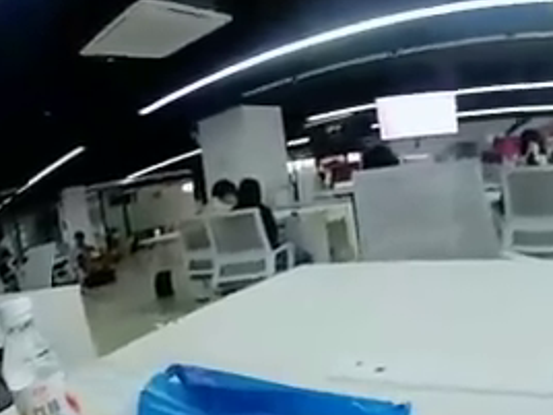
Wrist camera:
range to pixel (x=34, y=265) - 259.8 centimetres.
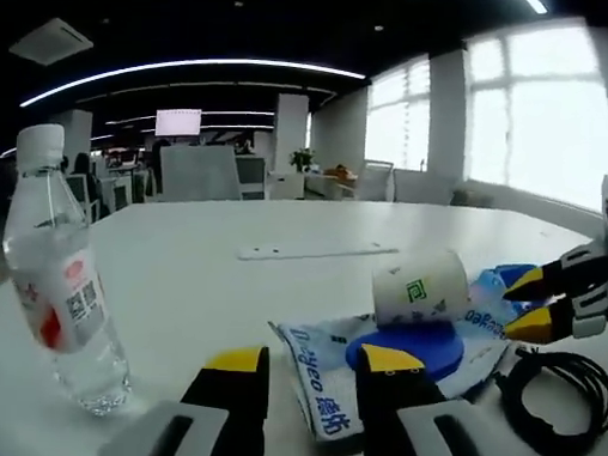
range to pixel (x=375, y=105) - 411.7 centimetres.
